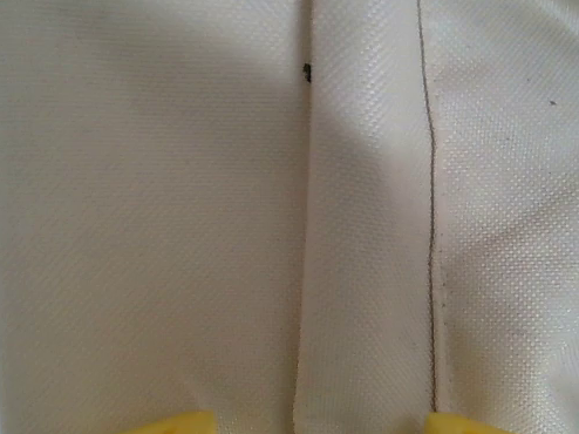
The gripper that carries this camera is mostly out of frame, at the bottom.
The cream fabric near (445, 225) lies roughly 54 mm from the fingertips.
